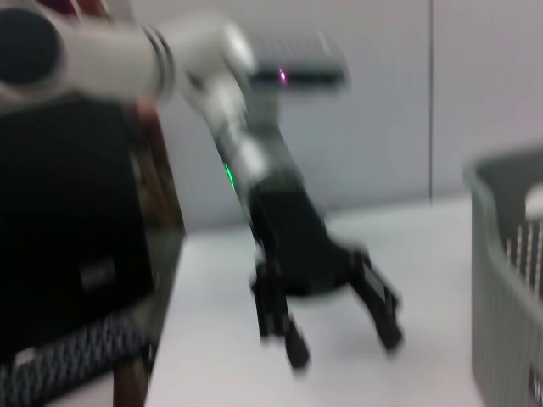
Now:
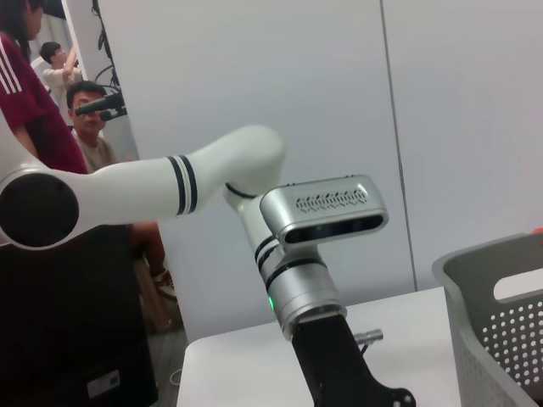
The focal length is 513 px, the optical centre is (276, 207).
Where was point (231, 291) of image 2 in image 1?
[233, 189]
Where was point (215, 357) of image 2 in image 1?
[213, 254]
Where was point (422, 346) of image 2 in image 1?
[432, 257]
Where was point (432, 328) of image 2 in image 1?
[444, 240]
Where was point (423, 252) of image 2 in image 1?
[443, 160]
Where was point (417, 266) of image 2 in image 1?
[433, 176]
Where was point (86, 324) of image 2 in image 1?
[79, 211]
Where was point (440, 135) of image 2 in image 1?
[479, 27]
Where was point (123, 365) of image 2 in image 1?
[119, 256]
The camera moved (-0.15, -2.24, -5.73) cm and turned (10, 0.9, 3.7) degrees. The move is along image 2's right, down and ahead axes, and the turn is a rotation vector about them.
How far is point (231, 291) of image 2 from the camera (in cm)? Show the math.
Match in image 1: (233, 189)
Lens distortion: small
Without the rotation = (233, 189) rotated by (-10, -0.9, -3.7) degrees = (226, 282)
Parallax in y = 282 - 291 = -9 px, too small to triangulate
Depth by eye ≈ 83.7 cm
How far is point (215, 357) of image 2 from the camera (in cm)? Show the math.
Match in image 1: (213, 254)
Lens distortion: small
Without the rotation = (213, 254) rotated by (-10, -0.9, -3.7) degrees = (209, 351)
Parallax in x = 209 - 215 = -6 px, too small to triangulate
Depth by eye ≈ 76.0 cm
